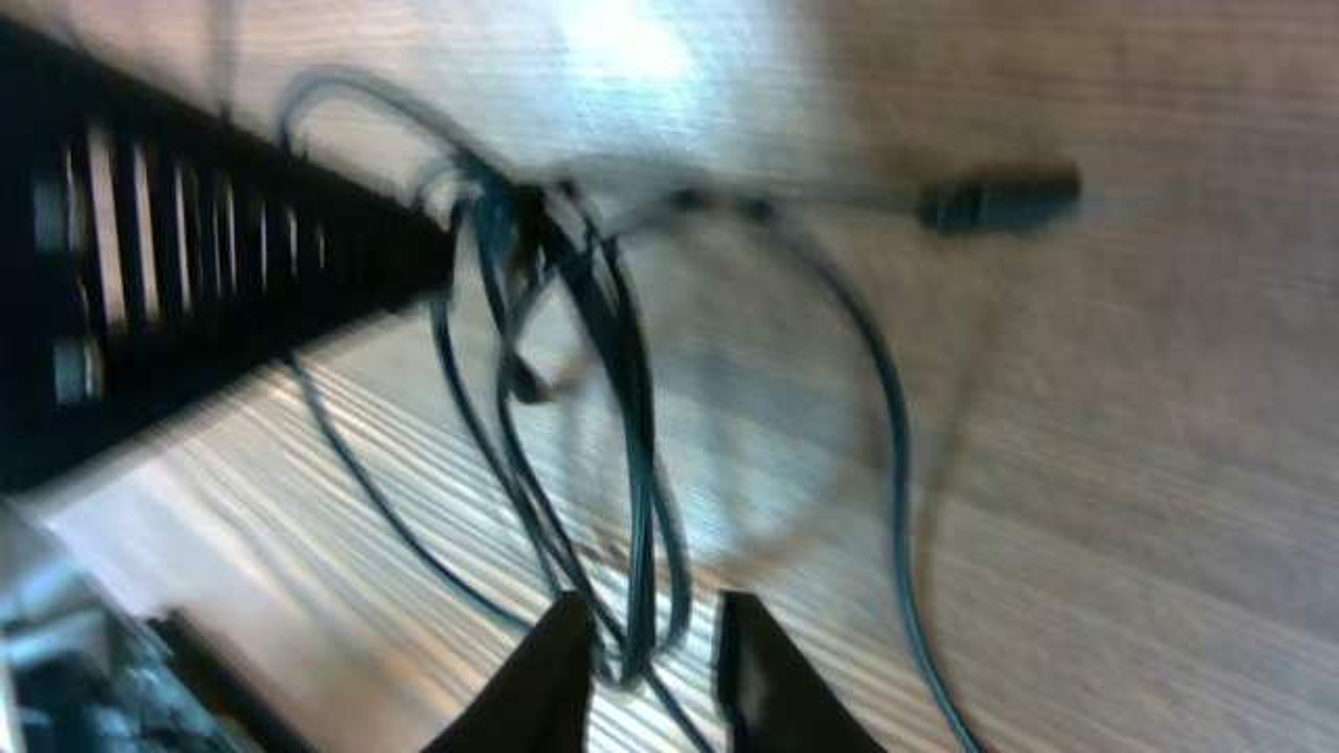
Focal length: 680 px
**Is the breadth of the black plug smaller than 2.6 centimeters?
[a] No
[b] Yes**
b

**Quick one: depth of the black plug?
[a] 6.4 centimeters
[b] 13.4 centimeters
[c] 3.1 centimeters**
b

